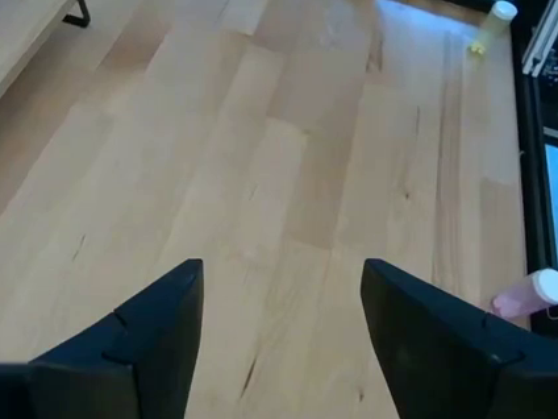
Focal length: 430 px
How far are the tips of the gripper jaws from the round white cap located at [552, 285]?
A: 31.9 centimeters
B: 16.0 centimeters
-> A: 31.9 centimeters
